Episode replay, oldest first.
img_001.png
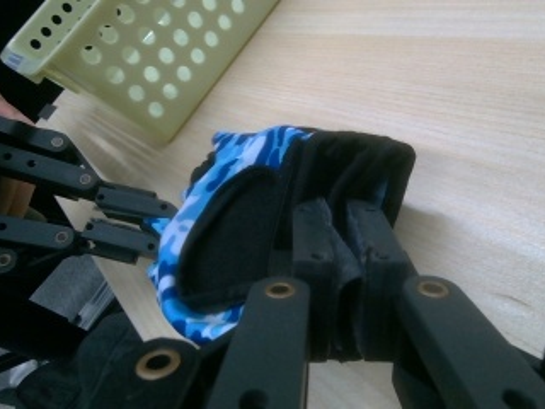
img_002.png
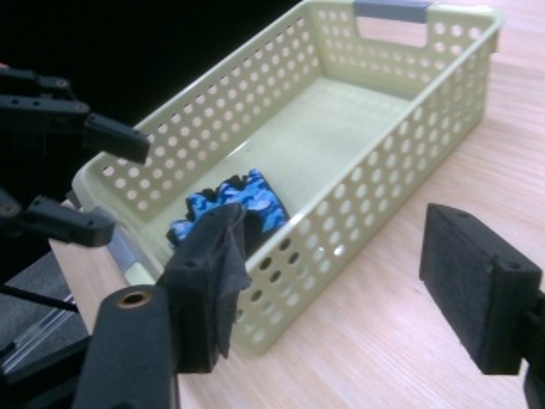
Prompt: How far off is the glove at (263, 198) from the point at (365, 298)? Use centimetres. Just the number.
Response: 11.4

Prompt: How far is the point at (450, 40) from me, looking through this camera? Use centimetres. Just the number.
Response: 28.0

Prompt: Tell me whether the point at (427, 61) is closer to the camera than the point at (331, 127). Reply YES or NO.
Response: YES.

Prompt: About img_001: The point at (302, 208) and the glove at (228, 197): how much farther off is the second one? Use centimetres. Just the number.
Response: 3.2

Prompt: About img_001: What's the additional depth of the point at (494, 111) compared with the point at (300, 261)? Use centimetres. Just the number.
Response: 5.7

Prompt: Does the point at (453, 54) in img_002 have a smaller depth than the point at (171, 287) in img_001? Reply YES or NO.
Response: NO.

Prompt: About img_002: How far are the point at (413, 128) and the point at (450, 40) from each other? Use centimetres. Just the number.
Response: 10.7

